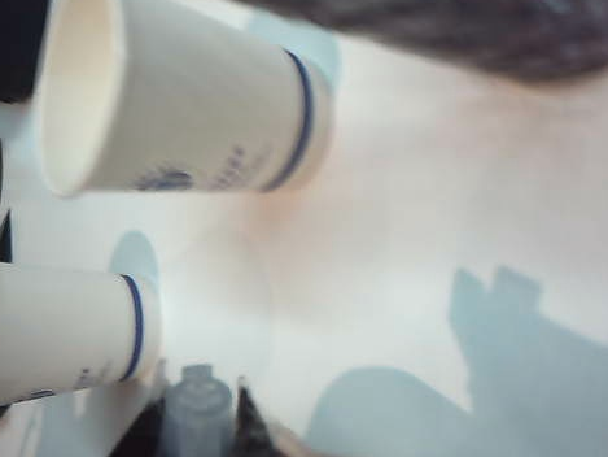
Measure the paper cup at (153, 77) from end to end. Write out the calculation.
True size ≈ 10.2 cm
Endpoints: (38, 80), (321, 75)
Size in the image = √((321 − 38)² + (80 − 75)²) = 283 px
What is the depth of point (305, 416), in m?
0.209
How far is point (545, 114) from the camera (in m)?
0.147
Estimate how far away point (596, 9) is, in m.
0.113
